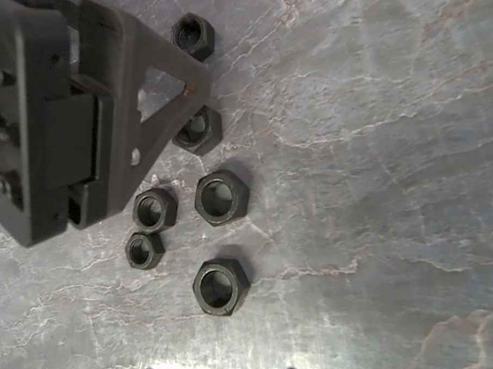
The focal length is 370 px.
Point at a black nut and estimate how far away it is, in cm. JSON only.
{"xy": [222, 283], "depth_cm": 18.2}
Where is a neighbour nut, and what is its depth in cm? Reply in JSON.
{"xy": [200, 135], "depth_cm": 18.5}
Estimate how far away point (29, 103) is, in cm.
9.3
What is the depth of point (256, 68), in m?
0.18
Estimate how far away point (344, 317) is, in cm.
16.1
